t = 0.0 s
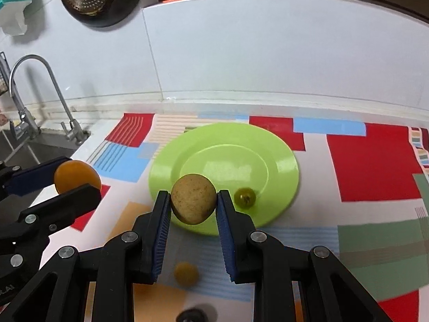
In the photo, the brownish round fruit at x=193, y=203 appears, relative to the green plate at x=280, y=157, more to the left.
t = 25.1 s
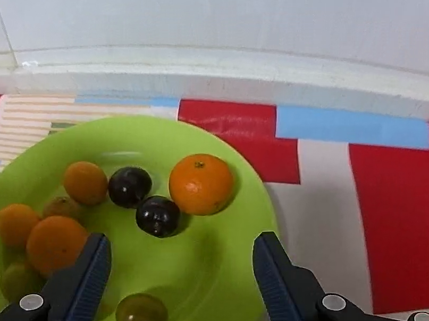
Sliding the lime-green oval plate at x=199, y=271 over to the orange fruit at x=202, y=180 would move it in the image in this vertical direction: up.
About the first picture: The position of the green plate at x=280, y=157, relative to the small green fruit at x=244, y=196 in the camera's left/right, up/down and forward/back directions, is 7.0 cm right, 4.1 cm up and 5.7 cm forward.
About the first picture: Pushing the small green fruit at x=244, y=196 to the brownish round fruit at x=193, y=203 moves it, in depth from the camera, closer
